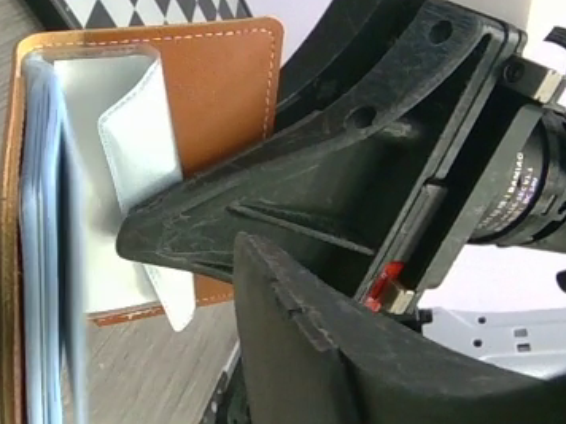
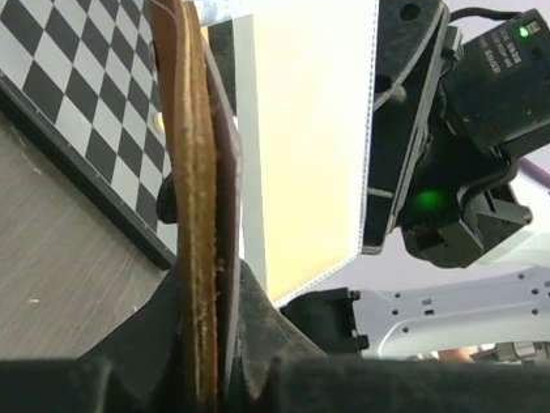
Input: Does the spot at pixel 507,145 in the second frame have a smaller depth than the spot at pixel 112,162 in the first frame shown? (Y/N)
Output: N
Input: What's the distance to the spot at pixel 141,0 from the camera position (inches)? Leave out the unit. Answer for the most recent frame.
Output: 23.9
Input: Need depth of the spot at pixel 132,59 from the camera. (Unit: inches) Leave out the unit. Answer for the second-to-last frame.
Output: 6.7
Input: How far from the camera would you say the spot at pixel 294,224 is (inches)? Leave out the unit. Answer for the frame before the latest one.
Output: 8.2
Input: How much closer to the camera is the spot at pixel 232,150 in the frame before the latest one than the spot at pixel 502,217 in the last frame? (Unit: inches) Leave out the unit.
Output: 5.8
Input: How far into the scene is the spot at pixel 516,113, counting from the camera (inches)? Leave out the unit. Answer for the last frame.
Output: 11.4
